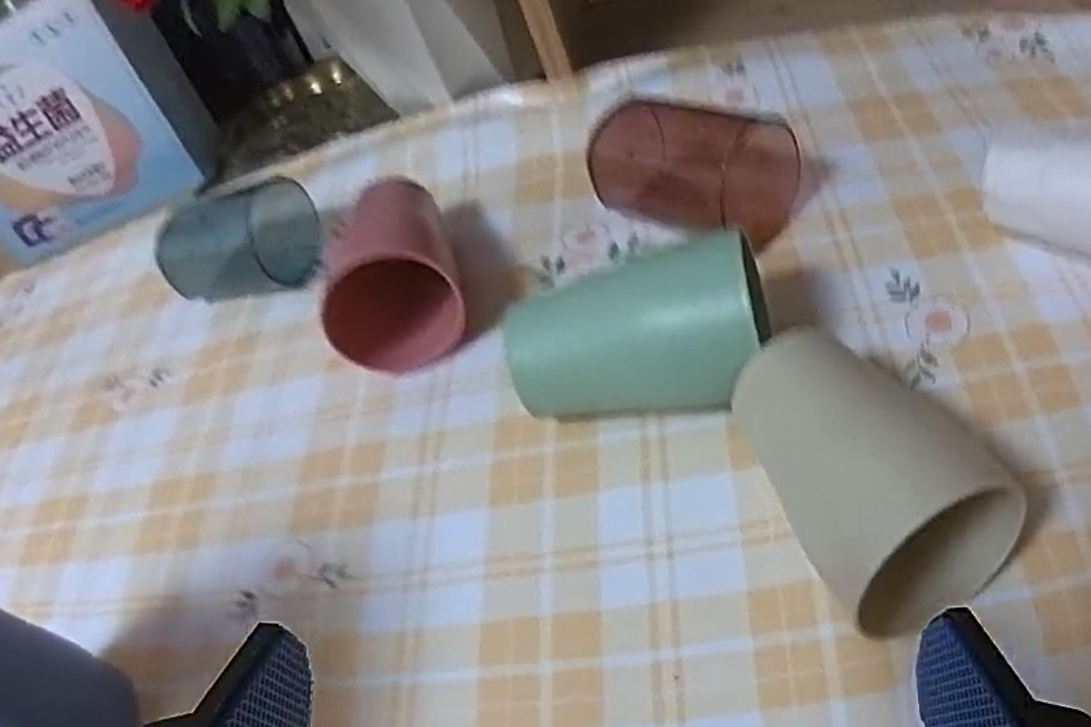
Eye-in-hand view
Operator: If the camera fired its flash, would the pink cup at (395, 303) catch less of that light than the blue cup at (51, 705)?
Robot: yes
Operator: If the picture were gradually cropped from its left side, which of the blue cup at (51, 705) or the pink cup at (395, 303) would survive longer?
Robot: the pink cup
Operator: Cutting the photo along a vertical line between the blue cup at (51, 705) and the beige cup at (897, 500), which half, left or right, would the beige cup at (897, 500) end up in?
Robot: right
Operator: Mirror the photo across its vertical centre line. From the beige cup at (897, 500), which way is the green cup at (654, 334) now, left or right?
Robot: right
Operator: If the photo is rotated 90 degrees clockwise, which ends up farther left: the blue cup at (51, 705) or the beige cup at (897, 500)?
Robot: the blue cup
